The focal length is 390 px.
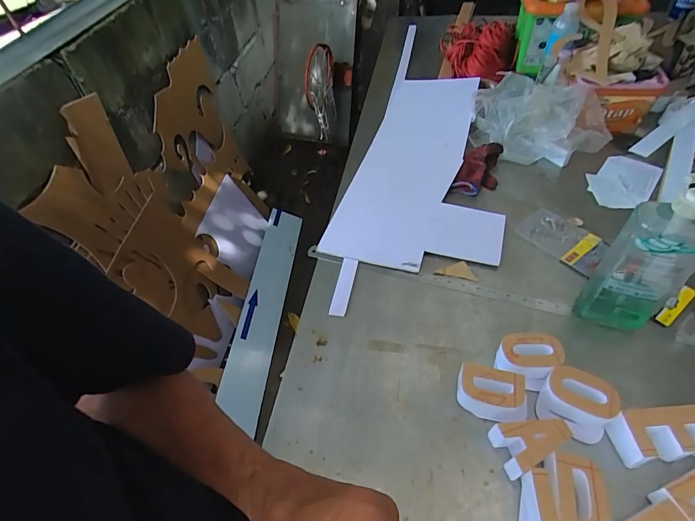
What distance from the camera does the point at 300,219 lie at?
186.9cm

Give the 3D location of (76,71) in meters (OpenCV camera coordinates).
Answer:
(-0.649, -0.452, 0.939)

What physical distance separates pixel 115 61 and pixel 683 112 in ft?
4.832

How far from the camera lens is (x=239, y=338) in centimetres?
145.3

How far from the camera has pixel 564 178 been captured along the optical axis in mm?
888

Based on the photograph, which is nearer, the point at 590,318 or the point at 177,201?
the point at 590,318

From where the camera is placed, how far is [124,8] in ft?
3.613

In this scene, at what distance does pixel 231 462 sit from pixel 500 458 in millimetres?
384

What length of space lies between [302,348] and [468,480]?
29.5 centimetres

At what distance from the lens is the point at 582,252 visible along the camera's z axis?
0.723m

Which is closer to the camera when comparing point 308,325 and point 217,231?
point 308,325

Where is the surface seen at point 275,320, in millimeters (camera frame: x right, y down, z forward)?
(-282, 235, 1528)

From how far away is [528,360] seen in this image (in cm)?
55.4

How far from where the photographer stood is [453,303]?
671 mm

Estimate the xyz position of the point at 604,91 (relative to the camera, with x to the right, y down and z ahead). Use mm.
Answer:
(591, -389, 905)

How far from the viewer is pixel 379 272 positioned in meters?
0.727

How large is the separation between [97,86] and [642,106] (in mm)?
1335

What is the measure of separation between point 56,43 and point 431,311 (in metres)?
1.057

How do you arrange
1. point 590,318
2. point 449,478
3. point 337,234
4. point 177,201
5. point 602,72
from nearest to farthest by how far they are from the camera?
point 449,478 < point 590,318 < point 337,234 < point 602,72 < point 177,201

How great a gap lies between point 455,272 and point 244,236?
1.132m

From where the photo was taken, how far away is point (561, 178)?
0.890m

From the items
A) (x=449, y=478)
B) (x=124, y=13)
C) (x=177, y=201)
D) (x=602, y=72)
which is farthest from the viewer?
(x=177, y=201)

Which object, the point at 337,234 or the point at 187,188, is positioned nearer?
the point at 337,234
